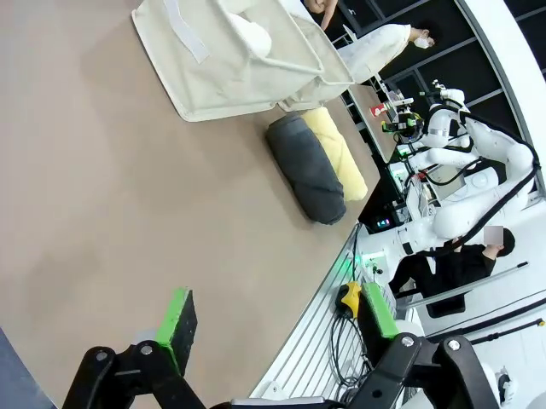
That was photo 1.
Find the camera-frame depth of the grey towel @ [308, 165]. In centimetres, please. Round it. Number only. 52
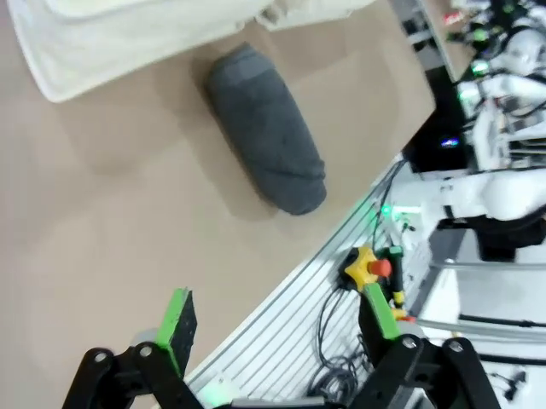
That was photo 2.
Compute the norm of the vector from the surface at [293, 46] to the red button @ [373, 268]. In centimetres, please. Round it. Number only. 49
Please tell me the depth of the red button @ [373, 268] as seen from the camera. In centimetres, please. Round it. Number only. 66
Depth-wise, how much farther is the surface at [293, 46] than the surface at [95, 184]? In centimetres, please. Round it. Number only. 18
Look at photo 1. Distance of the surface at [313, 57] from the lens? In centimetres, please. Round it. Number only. 55
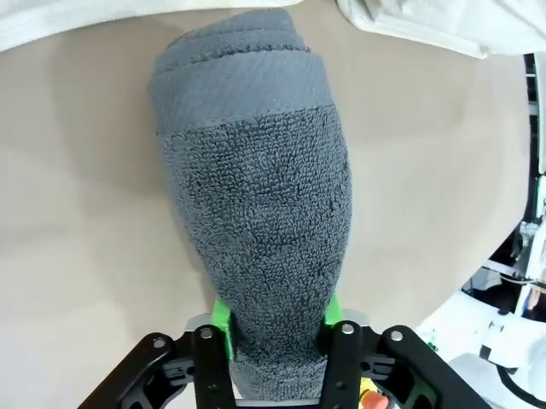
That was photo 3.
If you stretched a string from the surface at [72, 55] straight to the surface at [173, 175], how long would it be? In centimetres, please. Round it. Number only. 9
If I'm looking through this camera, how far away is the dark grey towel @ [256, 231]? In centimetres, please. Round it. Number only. 11
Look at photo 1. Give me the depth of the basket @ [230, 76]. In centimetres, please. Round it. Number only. 35
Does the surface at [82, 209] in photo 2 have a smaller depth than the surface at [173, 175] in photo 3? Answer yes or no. No
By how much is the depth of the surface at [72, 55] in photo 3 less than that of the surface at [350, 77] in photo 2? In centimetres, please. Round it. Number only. 42
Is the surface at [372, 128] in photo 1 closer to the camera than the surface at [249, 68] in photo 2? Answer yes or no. No
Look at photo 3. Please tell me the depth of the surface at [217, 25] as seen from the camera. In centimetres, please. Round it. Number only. 10
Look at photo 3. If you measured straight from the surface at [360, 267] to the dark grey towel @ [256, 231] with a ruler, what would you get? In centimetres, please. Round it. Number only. 16
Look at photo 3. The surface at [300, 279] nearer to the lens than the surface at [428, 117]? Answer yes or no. Yes
